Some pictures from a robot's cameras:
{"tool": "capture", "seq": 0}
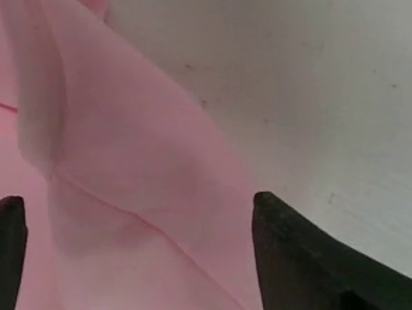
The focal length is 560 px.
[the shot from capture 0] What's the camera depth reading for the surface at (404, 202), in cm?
24.8 cm
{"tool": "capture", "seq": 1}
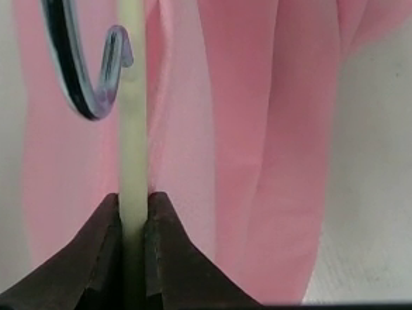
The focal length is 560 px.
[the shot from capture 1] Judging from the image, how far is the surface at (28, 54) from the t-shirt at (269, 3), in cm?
16.2 cm
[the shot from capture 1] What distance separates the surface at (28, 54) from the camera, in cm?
36.1 cm
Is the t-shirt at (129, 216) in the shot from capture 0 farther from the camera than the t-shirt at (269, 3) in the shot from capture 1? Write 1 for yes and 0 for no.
0
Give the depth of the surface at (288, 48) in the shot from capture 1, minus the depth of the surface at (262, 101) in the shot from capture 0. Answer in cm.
11.5 cm
